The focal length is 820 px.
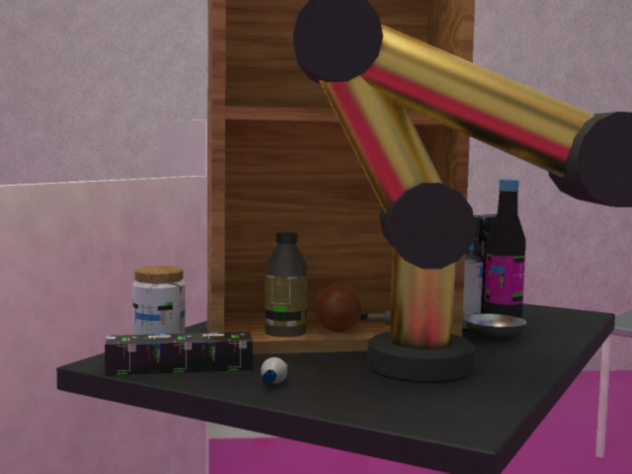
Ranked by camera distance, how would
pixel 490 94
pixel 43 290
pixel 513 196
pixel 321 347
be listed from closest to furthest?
pixel 490 94 < pixel 321 347 < pixel 513 196 < pixel 43 290

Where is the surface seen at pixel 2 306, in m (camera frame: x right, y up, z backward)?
(-0.507, -0.113, -1.331)

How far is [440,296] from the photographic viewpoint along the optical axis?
0.99 m

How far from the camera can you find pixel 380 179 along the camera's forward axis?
982 millimetres

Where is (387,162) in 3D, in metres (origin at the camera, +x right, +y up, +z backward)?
(0.085, 0.089, -0.970)

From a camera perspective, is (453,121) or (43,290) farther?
(43,290)

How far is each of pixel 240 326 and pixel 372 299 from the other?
222 millimetres

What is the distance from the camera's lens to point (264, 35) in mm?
1201

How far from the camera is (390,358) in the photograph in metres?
0.98

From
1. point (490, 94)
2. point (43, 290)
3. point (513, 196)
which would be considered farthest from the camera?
point (43, 290)

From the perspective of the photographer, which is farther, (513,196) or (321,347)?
(513,196)

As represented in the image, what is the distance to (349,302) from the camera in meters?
1.13

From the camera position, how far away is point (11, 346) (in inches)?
53.24

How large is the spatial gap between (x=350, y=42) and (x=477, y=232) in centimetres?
46.8

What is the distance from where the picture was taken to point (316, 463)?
2.68 meters

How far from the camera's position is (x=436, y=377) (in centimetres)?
97.2

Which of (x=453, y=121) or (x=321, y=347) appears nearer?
(x=453, y=121)

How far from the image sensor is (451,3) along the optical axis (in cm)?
113.1

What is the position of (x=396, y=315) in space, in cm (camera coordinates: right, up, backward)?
(10.0, -9.7, -101.1)

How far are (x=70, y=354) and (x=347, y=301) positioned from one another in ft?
1.99

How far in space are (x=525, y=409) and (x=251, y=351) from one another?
0.34 metres

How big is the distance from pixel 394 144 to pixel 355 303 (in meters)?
0.27

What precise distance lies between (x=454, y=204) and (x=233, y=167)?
390mm
